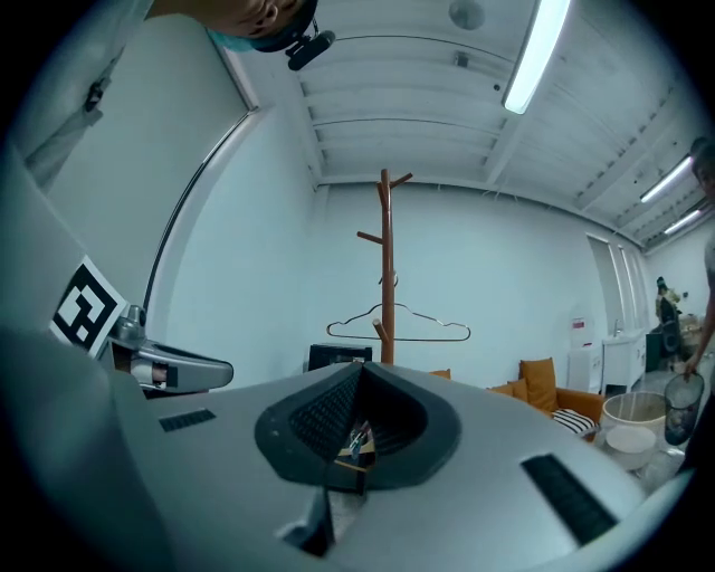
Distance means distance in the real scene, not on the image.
The point at [365, 228] and the point at [341, 351] sit about 1.19 metres from each other.
Taking depth into account, the point at [465, 339] and the point at [513, 240] are 1.25 metres apart.
The distance separating the point at [407, 218] and the point at [332, 311] is roughly 1.18 metres.
Depth-wise, the point at [513, 240] exceeds the point at [465, 339] by 0.23 metres.
